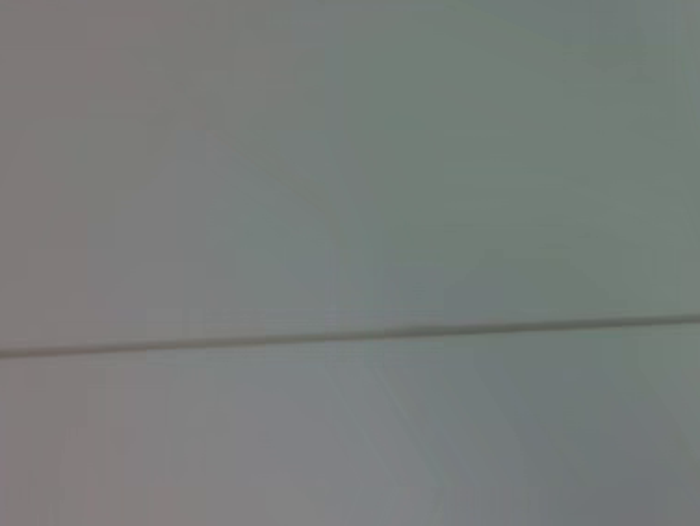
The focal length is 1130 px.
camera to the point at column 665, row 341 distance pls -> About 36.9 centimeters from the camera.
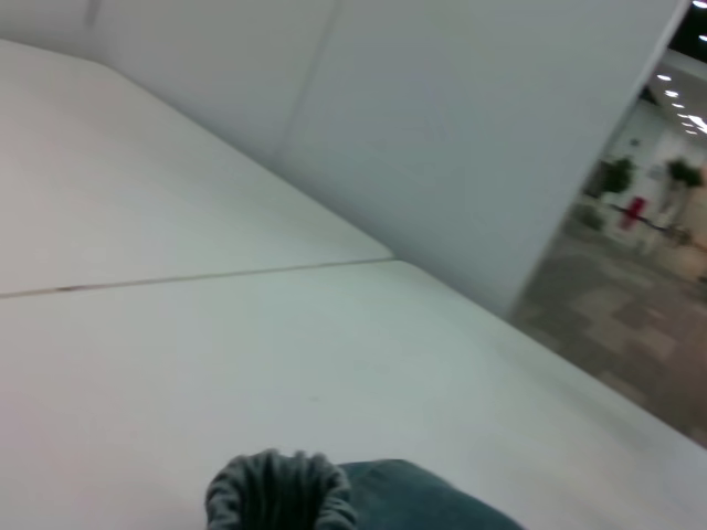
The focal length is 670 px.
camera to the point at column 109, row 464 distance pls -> About 30.3 centimeters from the camera.
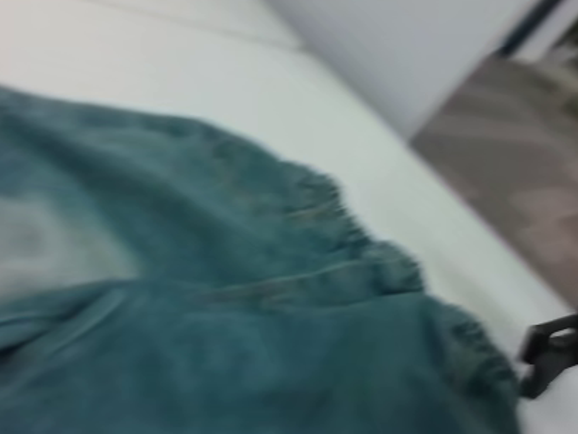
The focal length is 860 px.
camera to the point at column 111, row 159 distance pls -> About 45.9 centimeters from the camera.
